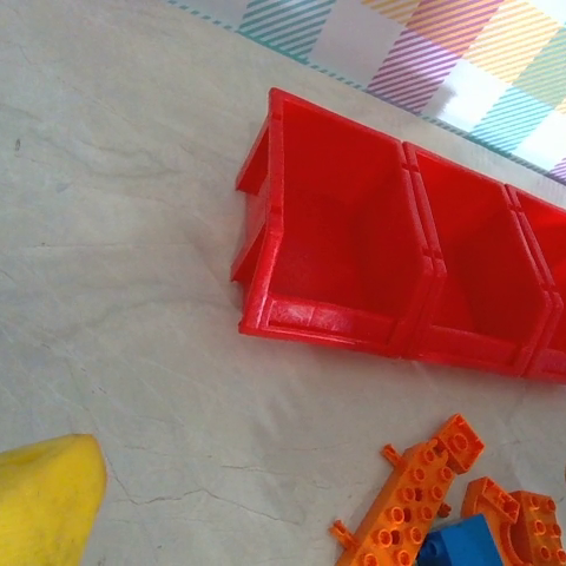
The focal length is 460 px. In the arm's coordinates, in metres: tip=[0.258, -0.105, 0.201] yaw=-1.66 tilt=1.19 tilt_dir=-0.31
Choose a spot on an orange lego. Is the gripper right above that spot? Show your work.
Orange lego: pixel (534, 533)
Going straight down, the gripper lands: below the picture
Offset right in the picture ≈ 0.247 m
Offset up in the picture ≈ 0.034 m
Picture right, in the arm's axes = (cos(yaw), sin(yaw)) = (cos(-1.66), sin(-1.66)) = (-0.089, -0.996)
Picture up, in the arm's axes = (-sin(yaw), cos(yaw)) = (0.996, -0.089)
Move = offset right × picture right + offset up × picture up = 0.247 × (-0.089, -0.996) + 0.034 × (0.996, -0.089) = (0.012, -0.249) m
Target = tip + move = (0.258, -0.105) + (0.012, -0.249) = (0.270, -0.354) m
Length of the move = √(0.012² + (-0.249)²) = 0.249 m
Lined up (within 0.02 m)? 0.249 ≥ 0.02, so no
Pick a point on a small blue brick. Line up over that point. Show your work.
Small blue brick: pixel (464, 543)
Going straight down, the gripper lands: below the picture
Offset right in the picture ≈ 0.172 m
Offset up in the picture ≈ 0.021 m
Picture right, in the arm's axes = (cos(yaw), sin(yaw)) = (cos(-1.66), sin(-1.66)) = (-0.089, -0.996)
Picture up, in the arm's axes = (-sin(yaw), cos(yaw)) = (0.996, -0.089)
Move = offset right × picture right + offset up × picture up = 0.172 × (-0.089, -0.996) + 0.021 × (0.996, -0.089) = (0.006, -0.173) m
Target = tip + move = (0.258, -0.105) + (0.006, -0.173) = (0.264, -0.278) m
Length of the move = √(0.006² + (-0.173)²) = 0.173 m
Lined up before moving (within 0.02 m)? 0.173 ≥ 0.02, so no
